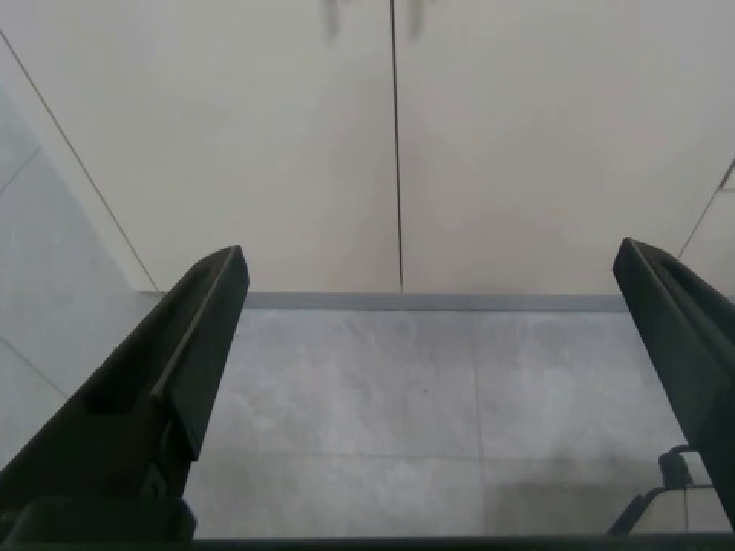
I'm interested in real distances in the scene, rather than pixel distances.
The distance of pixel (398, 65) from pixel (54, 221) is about 458 mm.
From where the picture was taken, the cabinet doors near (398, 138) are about 575 mm away.
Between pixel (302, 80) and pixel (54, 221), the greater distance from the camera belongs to pixel (54, 221).
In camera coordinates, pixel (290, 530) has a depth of 651 mm.
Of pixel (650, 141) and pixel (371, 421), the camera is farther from pixel (371, 421).
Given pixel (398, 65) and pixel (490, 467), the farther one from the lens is pixel (490, 467).
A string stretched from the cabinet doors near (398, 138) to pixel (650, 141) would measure 290 mm.
